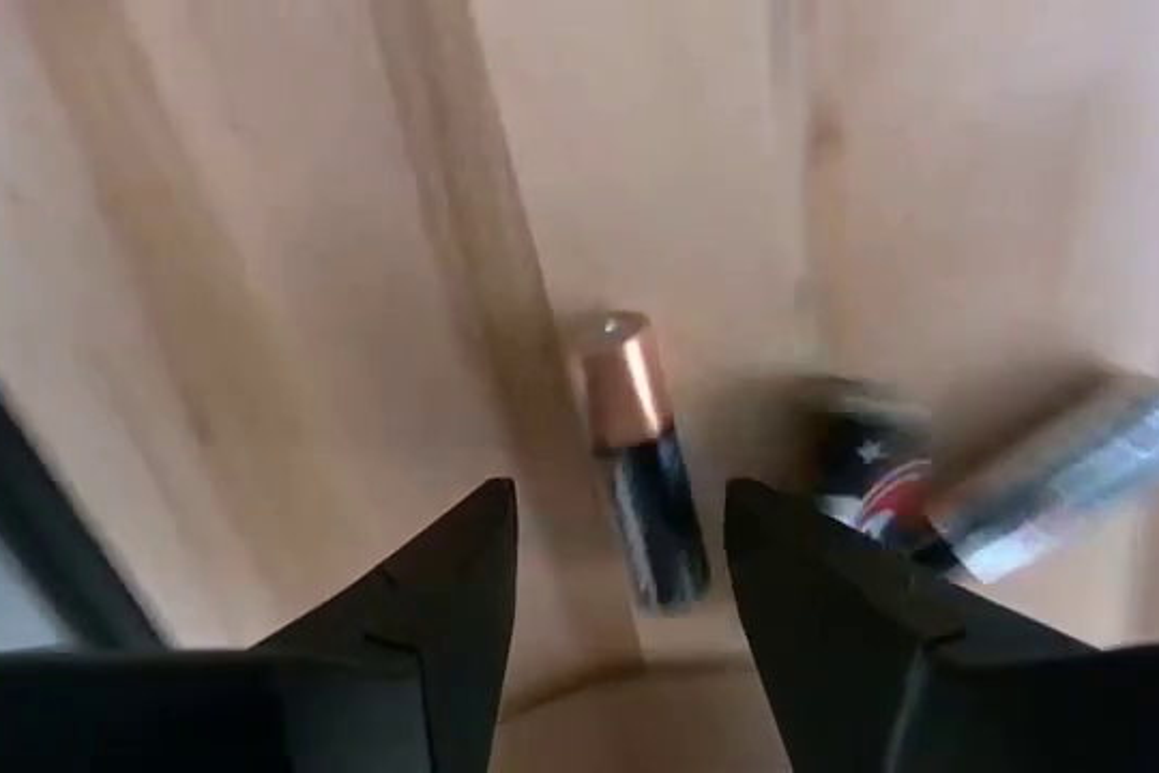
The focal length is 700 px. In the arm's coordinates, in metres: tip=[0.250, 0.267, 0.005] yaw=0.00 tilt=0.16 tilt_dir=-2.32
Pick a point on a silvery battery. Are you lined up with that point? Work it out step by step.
Silvery battery: pixel (1037, 477)
Going straight down, the gripper lands at: (631, 491)
Error right in the picture ≈ 0.062 m
Error up in the picture ≈ 0.006 m
Picture right, in the arm's axes = (cos(yaw), sin(yaw)) = (cos(0.00), sin(0.00)) = (1.000, 0.000)
Picture up, in the arm's axes = (-sin(yaw), cos(yaw)) = (0.000, 1.000)
Move = error right × picture right + error up × picture up = 0.062 × (1.000, 0.000) + 0.006 × (0.000, 1.000) = (0.062, 0.006) m
Target = tip + move = (0.250, 0.267) + (0.062, 0.006) = (0.312, 0.273) m
Distance to move = √(0.062² + 0.006²) = 0.062 m
Lined up (within 0.02 m)? 0.062 ≥ 0.02, so no
